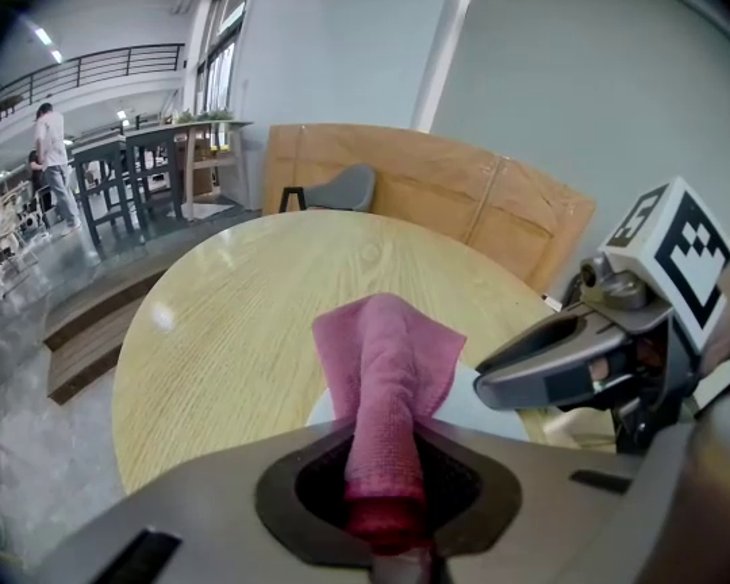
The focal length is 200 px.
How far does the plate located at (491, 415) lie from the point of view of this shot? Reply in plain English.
The plate located at (491, 415) lies at roughly 11.8 cm from the camera.
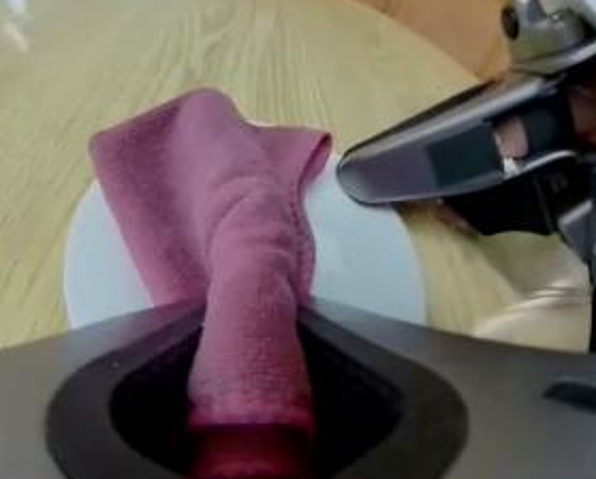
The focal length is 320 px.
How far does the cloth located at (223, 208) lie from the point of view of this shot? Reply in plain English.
The cloth located at (223, 208) lies at roughly 11.4 cm from the camera.
